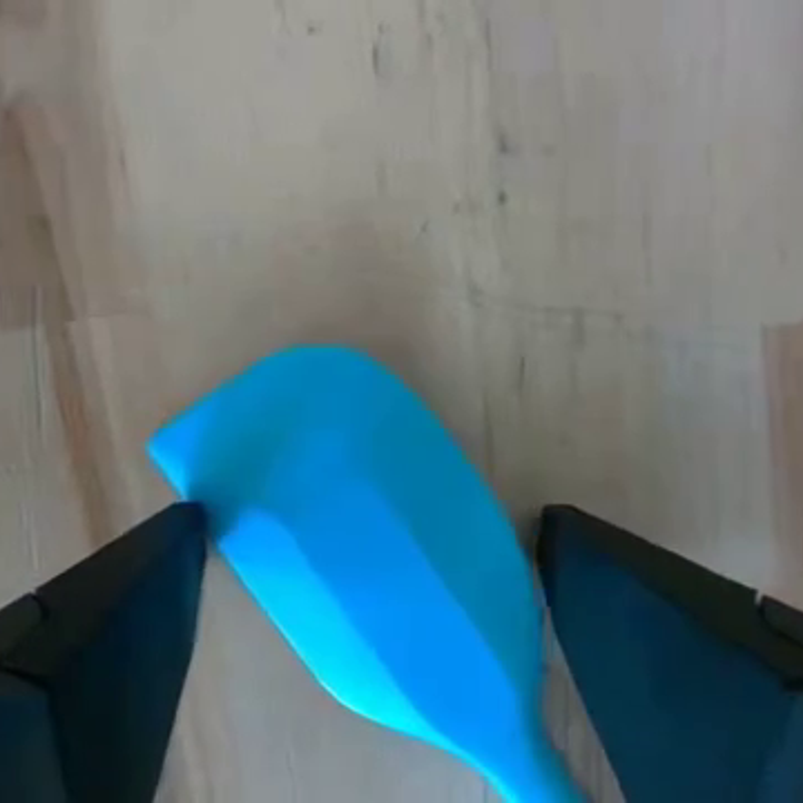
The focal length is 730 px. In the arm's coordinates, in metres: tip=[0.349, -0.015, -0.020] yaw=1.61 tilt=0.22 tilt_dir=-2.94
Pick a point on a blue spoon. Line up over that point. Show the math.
Blue spoon: at (387, 639)
Spot straight below the gripper: (374, 533)
Error right in the picture: about 0.000 m
Error up in the picture: about -0.001 m
Picture right, in the arm's axes = (cos(yaw), sin(yaw)) = (cos(1.61), sin(1.61)) = (-0.039, 0.999)
Picture up, in the arm's axes = (-sin(yaw), cos(yaw)) = (-0.999, -0.039)
Move = error right * picture right + error up * picture up = 0.000 * (-0.039, 0.999) + (-0.001) * (-0.999, -0.039) = (0.001, 0.000) m
New position = tip + move = (0.349, -0.015) + (0.001, 0.000) = (0.350, -0.015) m
Length of the move = sqrt(0.001^2 + 0.000^2) = 0.001 m
Lined up before moving (within 0.02 m)? 0.001 < 0.02, so yes
